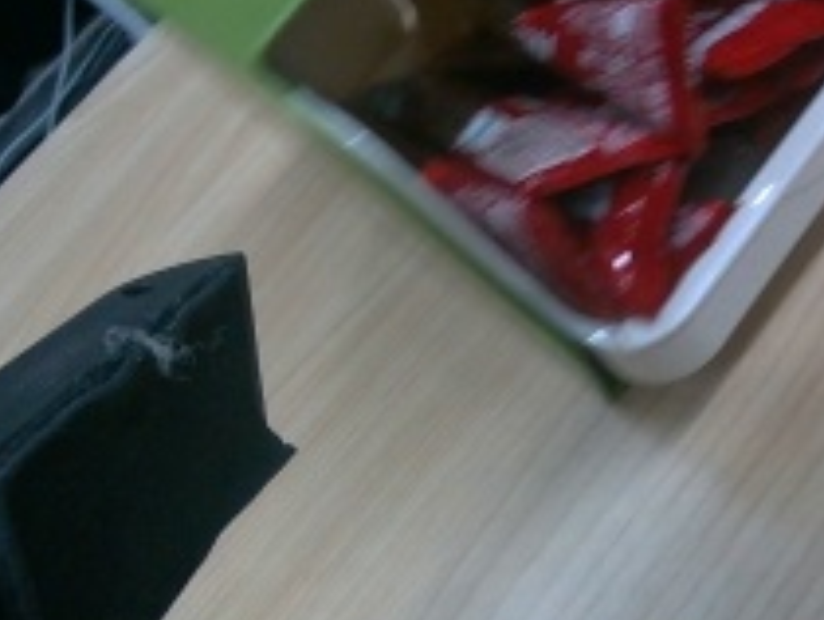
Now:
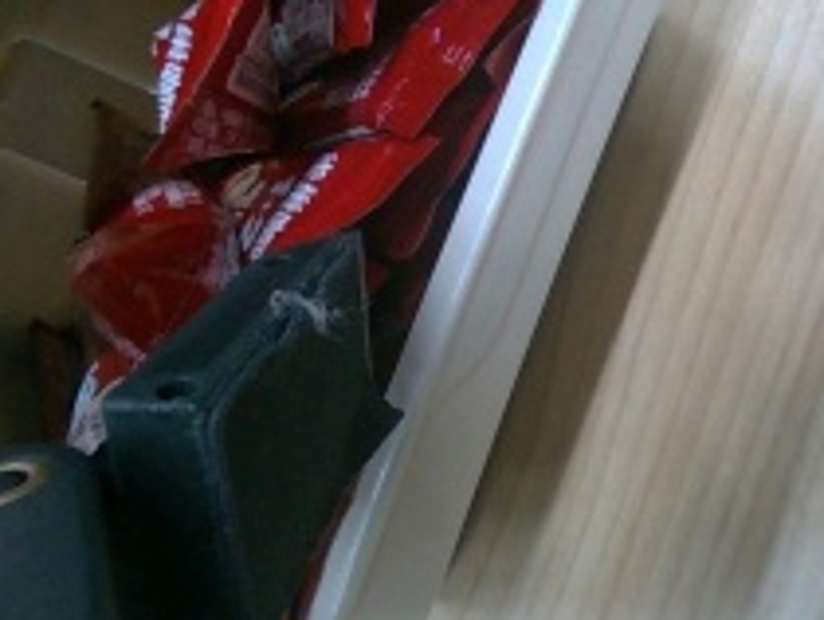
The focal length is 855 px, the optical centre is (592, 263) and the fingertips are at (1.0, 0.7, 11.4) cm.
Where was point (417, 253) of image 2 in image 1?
[810, 86]
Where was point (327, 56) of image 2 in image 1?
out of view
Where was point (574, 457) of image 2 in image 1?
[775, 317]
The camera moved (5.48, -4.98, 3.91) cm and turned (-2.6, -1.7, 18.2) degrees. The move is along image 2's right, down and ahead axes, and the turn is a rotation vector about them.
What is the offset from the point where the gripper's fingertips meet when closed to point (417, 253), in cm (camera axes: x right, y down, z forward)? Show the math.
Same point in image 1: (810, 86)
Lens distortion: small
With the camera's turn undone = (810, 86) rotated by (2.6, 1.7, -18.2) degrees = (766, -20)
Shift in x = 766 - 417 = 349 px
Pixels from centre = 766 - 592 = 174 px
Depth = (focal length * move right - pixels from centre * move ahead) / shift = (855 * 5.48 - 174 * 3.91) / 349 = (4685.4 - 680.34) / 349 = 4005.06 / 349 = 11.5 cm
Right of the camera = (x - centre x) * depth / focal length = (417 - 592) * 11.5 / 855 = -2.4 cm
Down from the camera = (y - centre y) * depth / focal length = (253 - 263) * 11.5 / 855 = -0.1 cm
From the fingertips = (right, down, depth) - fingertips = (-2.4, -0.1, 11.5) - (1.0, 0.7, 11.4) = (-3.4, -0.8, 0.1) cm
Would the fingertips close on that exact spot? maybe
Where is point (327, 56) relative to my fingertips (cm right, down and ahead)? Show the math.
Same point in image 1: out of view, so can't triangulate
Depth: about 12.0 cm
Right of the camera = (x - centre x) * depth / focal length = (327 - 592) * 12.0 / 855 = -3.7 cm
Down from the camera = (y - centre y) * depth / focal length = (56 - 263) * 12.0 / 855 = -2.9 cm
From the fingertips = (right, down, depth) - fingertips = (-3.7, -2.9, 12.0) - (1.0, 0.7, 11.4) = (-4.7, -3.6, 0.6) cm
Would the fingertips close on that exact spot? no
